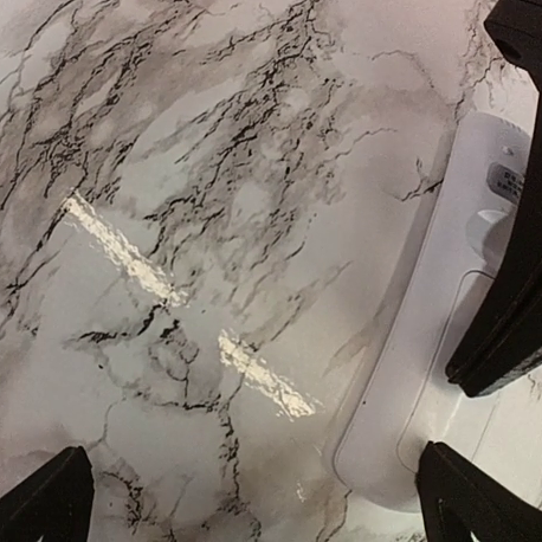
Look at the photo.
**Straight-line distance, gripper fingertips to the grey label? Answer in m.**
0.118 m

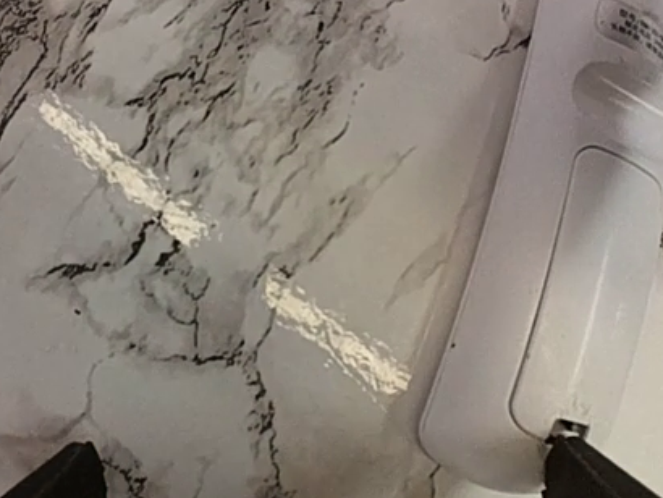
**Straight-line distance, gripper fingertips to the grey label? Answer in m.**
0.120 m

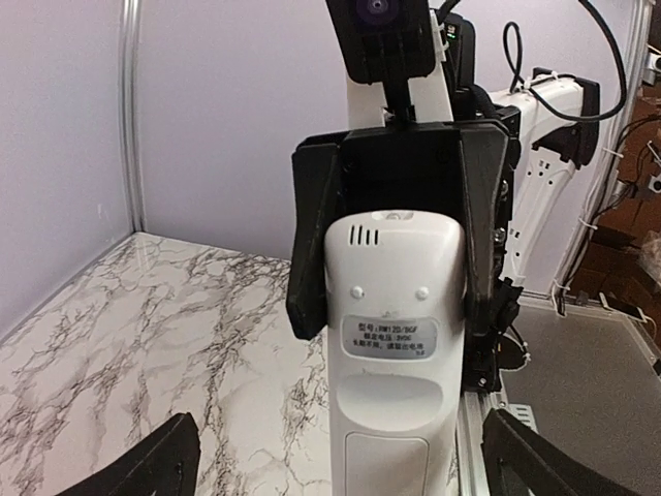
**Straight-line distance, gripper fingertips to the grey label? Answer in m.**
0.031 m

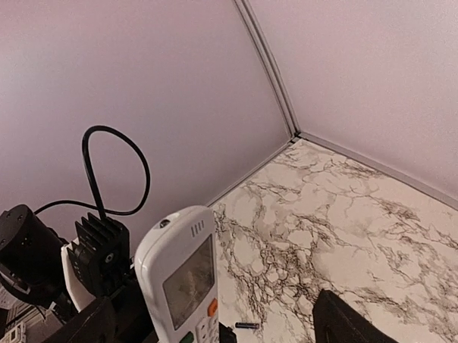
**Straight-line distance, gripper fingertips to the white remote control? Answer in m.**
0.023 m

